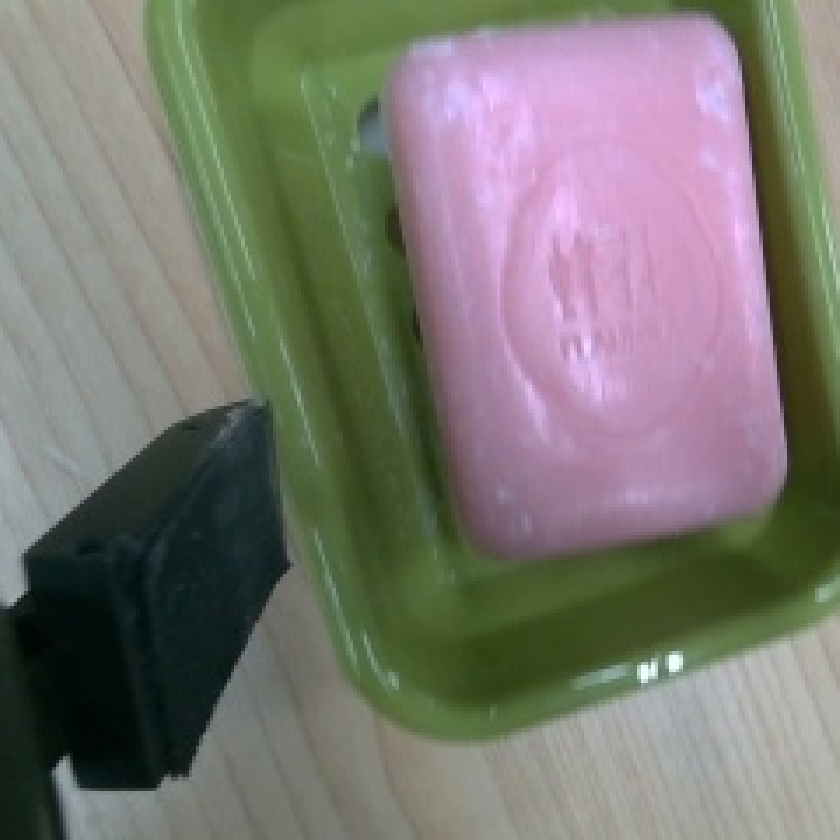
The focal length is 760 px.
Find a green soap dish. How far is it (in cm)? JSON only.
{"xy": [484, 642], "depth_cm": 12.5}
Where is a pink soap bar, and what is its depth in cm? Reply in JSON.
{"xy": [568, 131], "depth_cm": 10.5}
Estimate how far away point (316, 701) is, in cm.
14.6
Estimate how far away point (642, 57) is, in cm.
10.7
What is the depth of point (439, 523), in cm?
12.5
